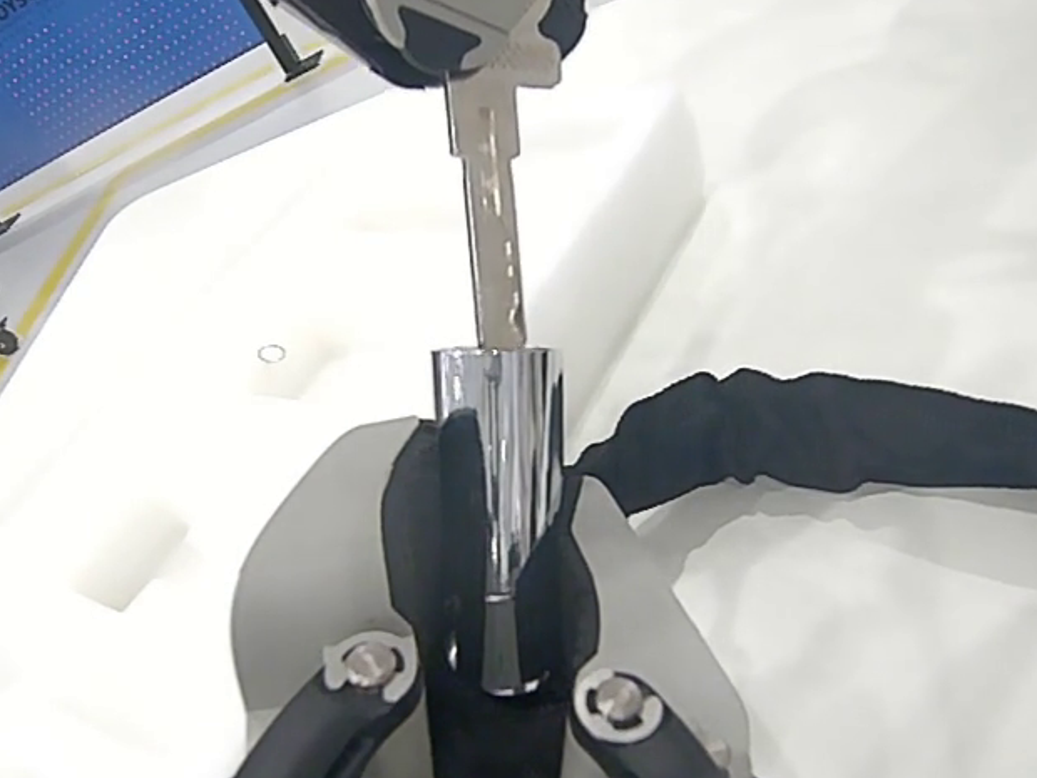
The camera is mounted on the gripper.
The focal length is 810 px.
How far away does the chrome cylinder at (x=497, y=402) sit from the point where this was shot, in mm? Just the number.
114
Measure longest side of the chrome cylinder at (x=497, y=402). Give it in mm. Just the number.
48
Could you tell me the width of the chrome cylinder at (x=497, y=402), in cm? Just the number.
1.5
